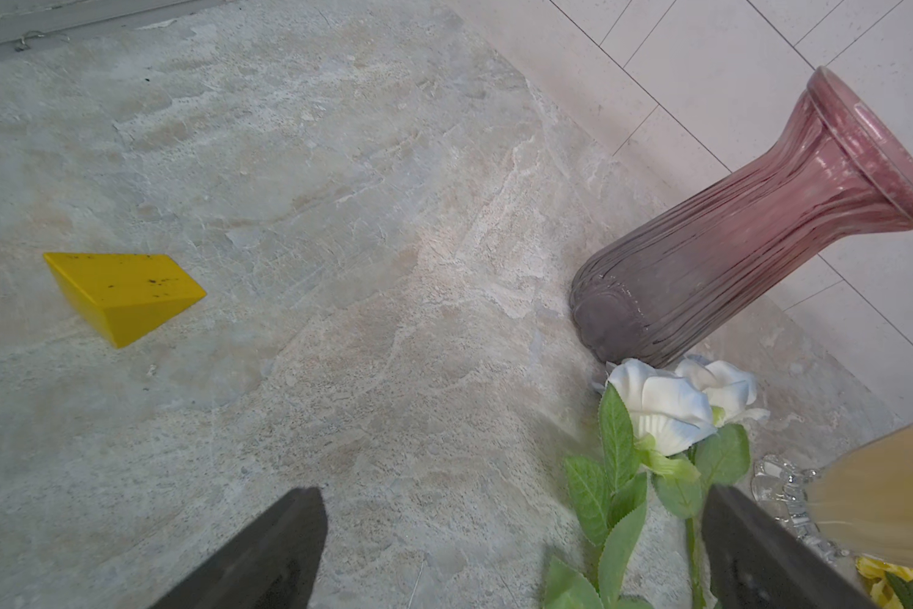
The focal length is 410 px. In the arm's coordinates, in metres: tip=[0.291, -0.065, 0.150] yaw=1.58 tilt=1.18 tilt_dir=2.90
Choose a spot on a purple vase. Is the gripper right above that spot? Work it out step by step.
Purple vase: pixel (835, 181)
Going straight down, the gripper lands at: (360, 545)
Gap right in the image ≈ 0.150 m
Gap up in the image ≈ 0.135 m
Image right, in the arm's axes = (cos(yaw), sin(yaw)) = (cos(1.58), sin(1.58)) = (-0.009, 1.000)
Image up, in the arm's axes = (-sin(yaw), cos(yaw)) = (-1.000, -0.009)
Move = gap right * image right + gap up * image up = 0.150 * (-0.009, 1.000) + 0.135 * (-1.000, -0.009) = (-0.136, 0.149) m
Target = tip + move = (0.291, -0.065) + (-0.136, 0.149) = (0.155, 0.084) m
Length of the move = sqrt((-0.136)^2 + 0.149^2) = 0.202 m
Lined up (within 0.02 m)? 0.202 >= 0.02, so no
